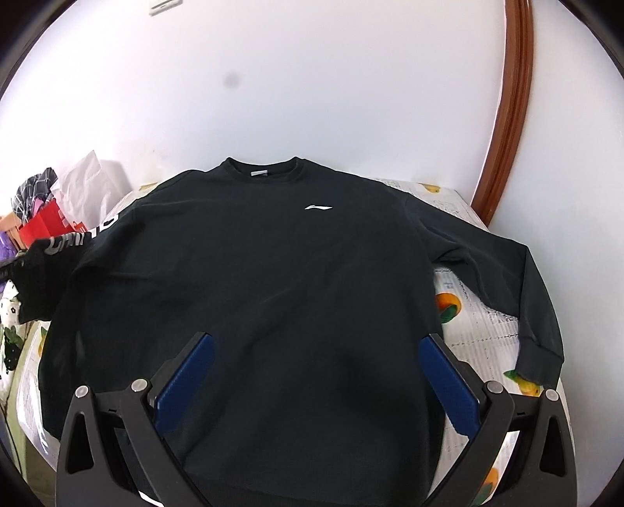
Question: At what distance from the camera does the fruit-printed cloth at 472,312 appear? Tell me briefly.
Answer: Its depth is about 28.0 centimetres.

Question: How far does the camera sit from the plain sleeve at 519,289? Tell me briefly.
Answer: Roughly 28.6 centimetres.

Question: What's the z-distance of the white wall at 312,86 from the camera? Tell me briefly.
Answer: It's roughly 40.7 centimetres from the lens.

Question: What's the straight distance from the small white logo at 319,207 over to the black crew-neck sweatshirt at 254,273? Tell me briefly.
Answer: Approximately 18.4 centimetres.

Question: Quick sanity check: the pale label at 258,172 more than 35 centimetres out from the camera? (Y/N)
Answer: Y

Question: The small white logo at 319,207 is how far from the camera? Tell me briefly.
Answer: The small white logo at 319,207 sits about 42.4 centimetres away.

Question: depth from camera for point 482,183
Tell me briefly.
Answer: Somewhere near 52.2 centimetres.

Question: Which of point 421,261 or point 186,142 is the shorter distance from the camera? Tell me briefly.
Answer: Closer: point 421,261

